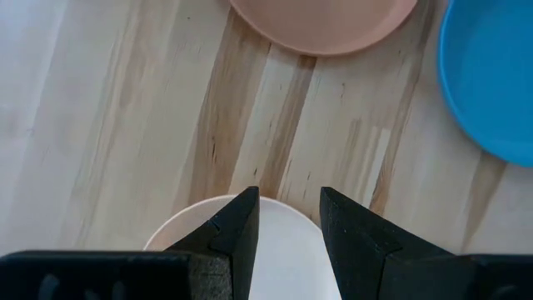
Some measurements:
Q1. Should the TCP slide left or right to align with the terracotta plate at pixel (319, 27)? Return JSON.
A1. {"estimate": "right"}

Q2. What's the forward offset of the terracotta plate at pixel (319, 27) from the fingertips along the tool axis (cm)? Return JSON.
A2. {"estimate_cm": 17.2}

